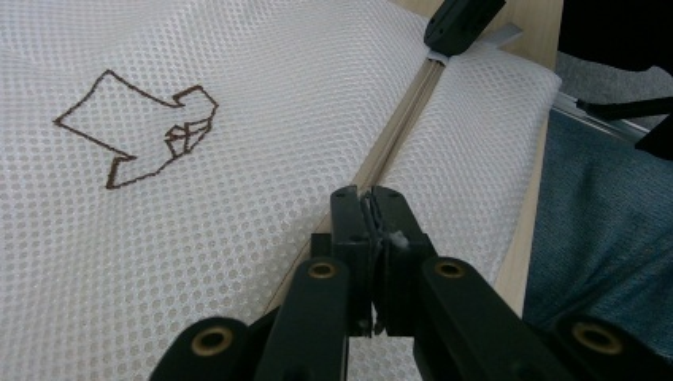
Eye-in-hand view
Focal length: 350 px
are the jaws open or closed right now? Closed, or very nearly
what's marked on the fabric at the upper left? It has a brown stitched outline that looks like a shirt.
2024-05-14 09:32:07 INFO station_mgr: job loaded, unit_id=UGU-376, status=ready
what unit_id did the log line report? UGU-376
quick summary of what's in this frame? A black gripper is over a beige zipper on white mesh fabric lying on a light wood surface, with someone's blue jeans at the right.
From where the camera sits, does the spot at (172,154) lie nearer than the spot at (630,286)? Yes
